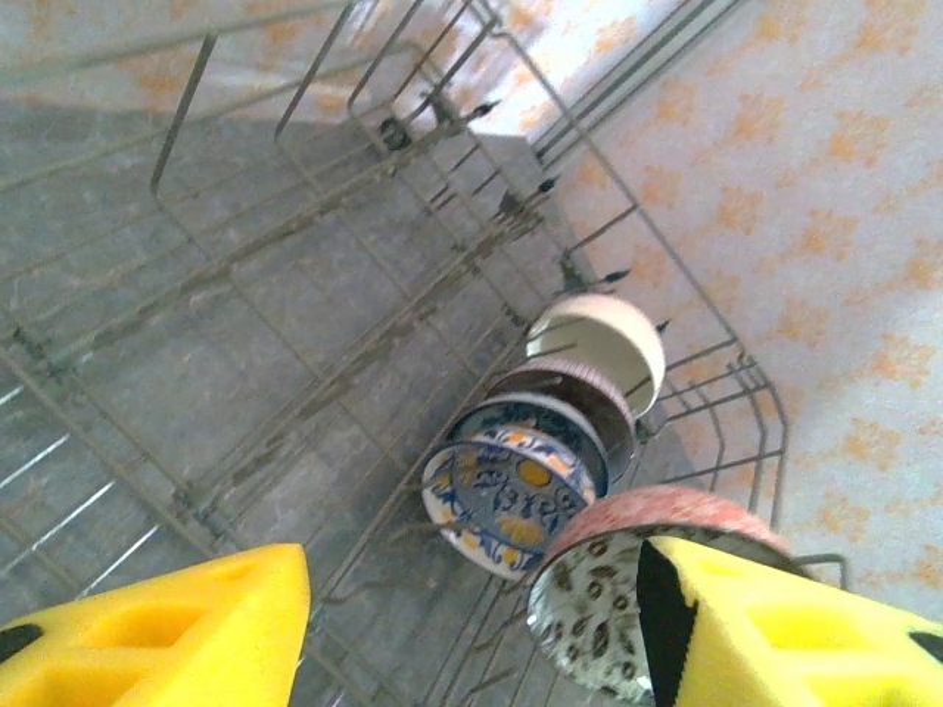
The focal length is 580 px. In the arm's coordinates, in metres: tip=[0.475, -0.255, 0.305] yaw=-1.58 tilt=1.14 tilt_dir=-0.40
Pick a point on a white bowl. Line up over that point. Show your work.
White bowl: pixel (597, 330)
Spot straight below the gripper: (118, 659)
Offset right in the image ≈ 0.251 m
Offset up in the image ≈ 0.231 m
Image right, in the arm's axes = (cos(yaw), sin(yaw)) = (cos(-1.58), sin(-1.58)) = (-0.009, -1.000)
Image up, in the arm's axes = (-sin(yaw), cos(yaw)) = (1.000, -0.009)
Move = offset right × image right + offset up × image up = 0.251 × (-0.009, -1.000) + 0.231 × (1.000, -0.009) = (0.229, -0.253) m
New position = tip + move = (0.475, -0.255) + (0.229, -0.253) = (0.704, -0.508) m
Length of the move = √(0.229² + (-0.253)²) = 0.341 m
Already lined up (within 0.02 m)? 0.341 ≥ 0.02, so no
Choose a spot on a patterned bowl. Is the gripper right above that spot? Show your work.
Patterned bowl: pixel (541, 413)
Spot straight below the gripper: (118, 659)
Offset right in the image ≈ 0.185 m
Offset up in the image ≈ 0.143 m
Image right, in the arm's axes = (cos(yaw), sin(yaw)) = (cos(-1.58), sin(-1.58)) = (-0.009, -1.000)
Image up, in the arm's axes = (-sin(yaw), cos(yaw)) = (1.000, -0.009)
Move = offset right × image right + offset up × image up = 0.185 × (-0.009, -1.000) + 0.143 × (1.000, -0.009) = (0.141, -0.186) m
New position = tip + move = (0.475, -0.255) + (0.141, -0.186) = (0.616, -0.441) m
Length of the move = √(0.141² + (-0.186)²) = 0.233 m
Lined up (within 0.02 m)? 0.233 ≥ 0.02, so no
